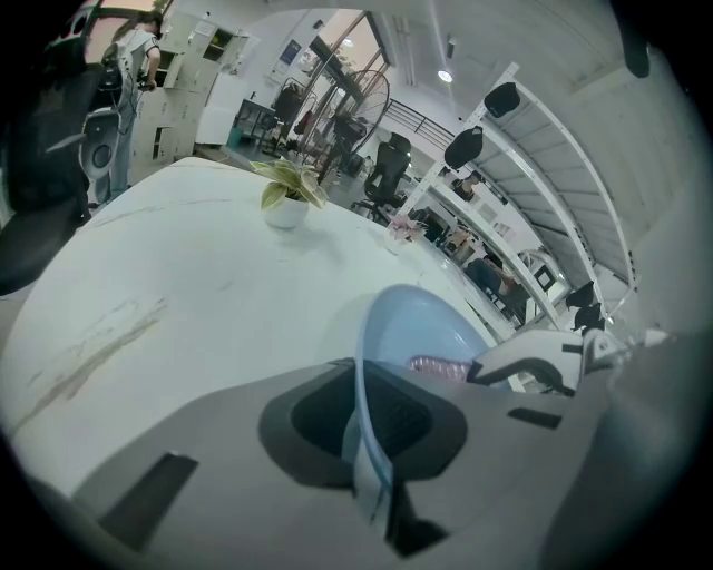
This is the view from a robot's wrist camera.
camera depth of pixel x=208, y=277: 10.5 cm
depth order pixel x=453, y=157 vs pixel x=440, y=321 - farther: pixel x=453, y=157
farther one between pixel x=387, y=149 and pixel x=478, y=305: pixel x=387, y=149
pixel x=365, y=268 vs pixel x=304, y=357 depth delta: 13.7 cm
